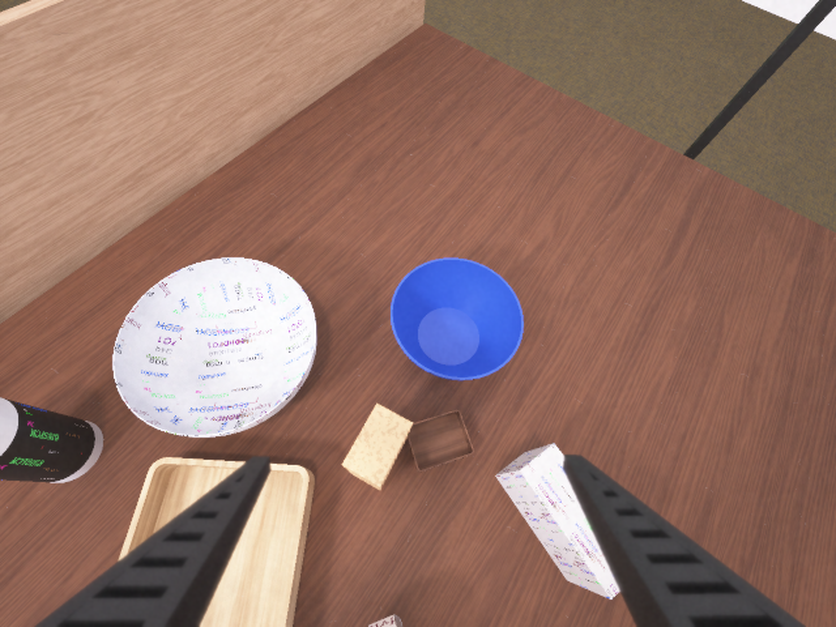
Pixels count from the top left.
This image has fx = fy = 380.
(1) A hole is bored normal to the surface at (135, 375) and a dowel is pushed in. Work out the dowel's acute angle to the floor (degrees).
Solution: 18
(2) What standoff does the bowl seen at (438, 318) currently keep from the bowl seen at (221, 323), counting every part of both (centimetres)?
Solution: 8.8
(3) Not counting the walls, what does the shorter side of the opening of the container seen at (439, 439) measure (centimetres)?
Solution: 5.2
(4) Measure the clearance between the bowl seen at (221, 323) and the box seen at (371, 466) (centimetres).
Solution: 9.1
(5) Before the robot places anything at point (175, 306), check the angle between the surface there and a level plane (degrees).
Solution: 63
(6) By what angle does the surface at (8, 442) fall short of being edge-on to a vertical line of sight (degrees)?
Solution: 0
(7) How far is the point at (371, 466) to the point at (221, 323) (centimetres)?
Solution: 31.4
